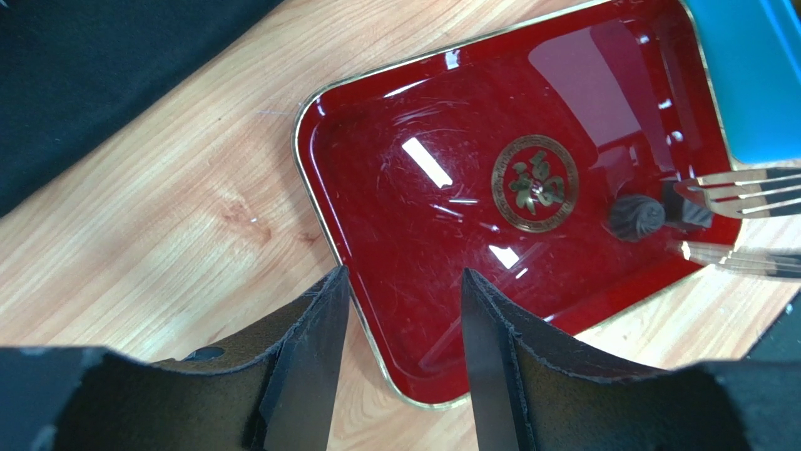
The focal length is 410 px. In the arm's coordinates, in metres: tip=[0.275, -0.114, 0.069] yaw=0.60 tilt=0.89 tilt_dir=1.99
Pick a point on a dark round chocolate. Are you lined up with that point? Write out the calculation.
Dark round chocolate: pixel (636, 217)
Where the gripper would land if it went straight down: (378, 265)
Offset right in the image ~ 0.150 m
Offset up in the image ~ 0.027 m
Image right, in the arm's axes = (cos(yaw), sin(yaw)) = (cos(0.60), sin(0.60)) = (0.825, 0.565)
Image up, in the arm's axes = (-sin(yaw), cos(yaw)) = (-0.565, 0.825)
Move = offset right * image right + offset up * image up = 0.150 * (0.825, 0.565) + 0.027 * (-0.565, 0.825) = (0.108, 0.107) m
Goal = tip + move = (0.275, -0.114) + (0.108, 0.107) = (0.383, -0.007) m
Length of the move = sqrt(0.108**2 + 0.107**2) = 0.152 m
Lined up (within 0.02 m)? 0.152 >= 0.02, so no
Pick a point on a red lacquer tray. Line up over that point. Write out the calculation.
Red lacquer tray: pixel (395, 178)
Where the gripper would land if it went straight down: (378, 265)
Offset right in the image ~ 0.009 m
Offset up in the image ~ 0.045 m
Image right, in the arm's axes = (cos(yaw), sin(yaw)) = (cos(0.60), sin(0.60)) = (0.825, 0.565)
Image up, in the arm's axes = (-sin(yaw), cos(yaw)) = (-0.565, 0.825)
Move = offset right * image right + offset up * image up = 0.009 * (0.825, 0.565) + 0.045 * (-0.565, 0.825) = (-0.018, 0.042) m
Goal = tip + move = (0.275, -0.114) + (-0.018, 0.042) = (0.257, -0.072) m
Length of the move = sqrt((-0.018)**2 + 0.042**2) = 0.046 m
Lined up to begin with (within 0.02 m)? 0.046 >= 0.02, so no
